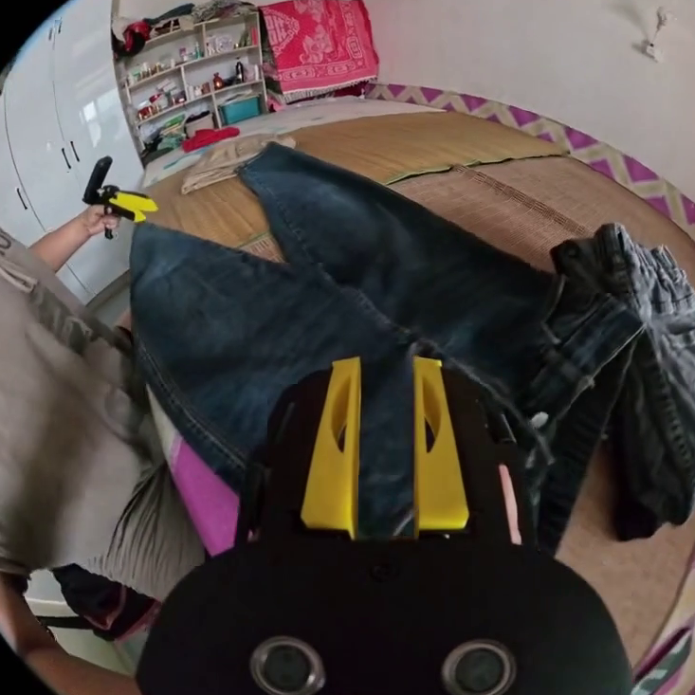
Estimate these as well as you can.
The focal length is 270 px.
**Need depth of pixel <202, 429> from the camera. Use centimeters. Number only.**
35.0

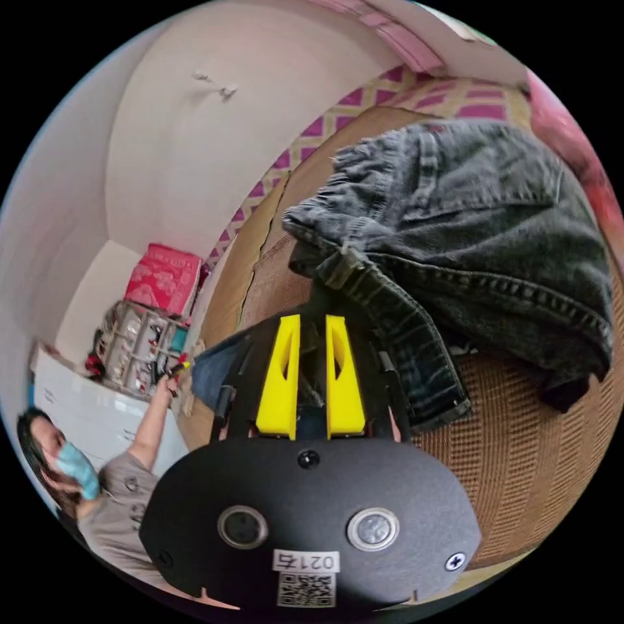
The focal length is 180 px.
**Need depth of pixel <179, 342> from the camera. Use centimeters. Number only.**
276.8

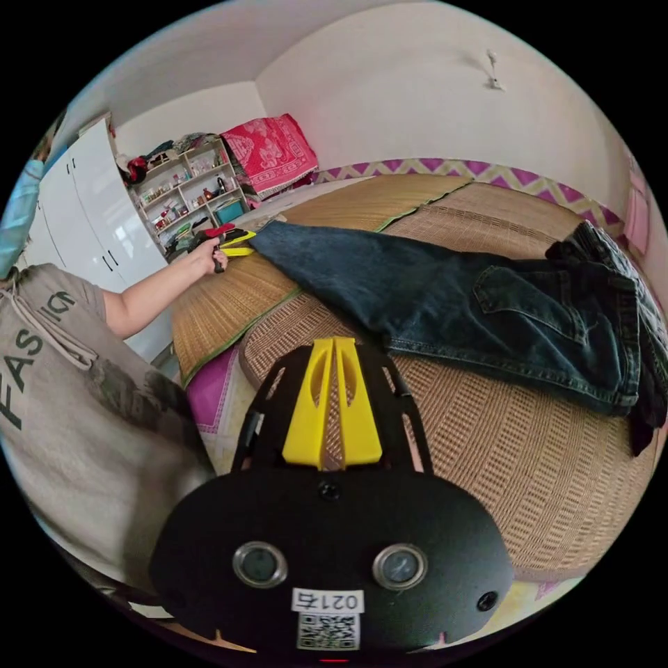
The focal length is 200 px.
**Need depth of pixel <459, 338> from the camera. Use centimeters. Number only.**
29.7

